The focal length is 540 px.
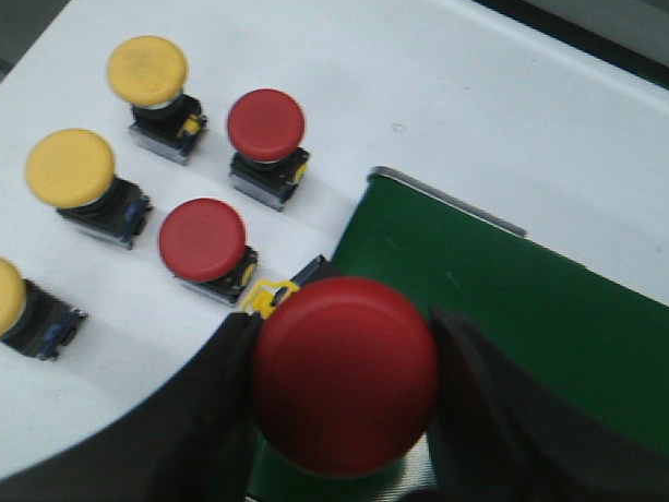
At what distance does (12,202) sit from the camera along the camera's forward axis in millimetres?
315

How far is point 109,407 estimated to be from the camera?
29.1cm

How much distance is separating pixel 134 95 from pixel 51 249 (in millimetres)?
110

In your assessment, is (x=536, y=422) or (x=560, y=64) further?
(x=560, y=64)

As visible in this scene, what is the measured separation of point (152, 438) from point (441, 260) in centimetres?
20.0

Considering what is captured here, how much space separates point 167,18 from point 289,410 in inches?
12.97

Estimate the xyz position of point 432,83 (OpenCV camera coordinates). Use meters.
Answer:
(0.066, -0.113, 0.360)

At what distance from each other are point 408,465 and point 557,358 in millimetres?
82

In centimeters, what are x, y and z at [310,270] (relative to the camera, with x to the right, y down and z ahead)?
(-0.8, 0.7, 18.8)

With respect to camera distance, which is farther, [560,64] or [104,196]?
[560,64]

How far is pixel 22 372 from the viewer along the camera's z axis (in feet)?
0.958

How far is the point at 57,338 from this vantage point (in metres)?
0.281

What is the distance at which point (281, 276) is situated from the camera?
31.7cm

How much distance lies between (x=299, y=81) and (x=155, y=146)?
4.06 inches

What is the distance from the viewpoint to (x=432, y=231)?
25.6cm

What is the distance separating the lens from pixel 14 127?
12.87 inches

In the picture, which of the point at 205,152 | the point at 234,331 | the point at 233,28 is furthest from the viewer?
the point at 233,28

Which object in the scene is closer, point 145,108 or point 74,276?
point 145,108

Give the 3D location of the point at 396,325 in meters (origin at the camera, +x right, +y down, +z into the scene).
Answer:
(0.012, 0.014, 0.104)

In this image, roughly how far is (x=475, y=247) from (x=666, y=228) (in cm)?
17.2

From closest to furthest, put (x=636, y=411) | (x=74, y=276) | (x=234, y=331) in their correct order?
(x=234, y=331) < (x=636, y=411) < (x=74, y=276)

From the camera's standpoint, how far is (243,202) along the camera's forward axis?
1.071ft

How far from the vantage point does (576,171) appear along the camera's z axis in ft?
1.153
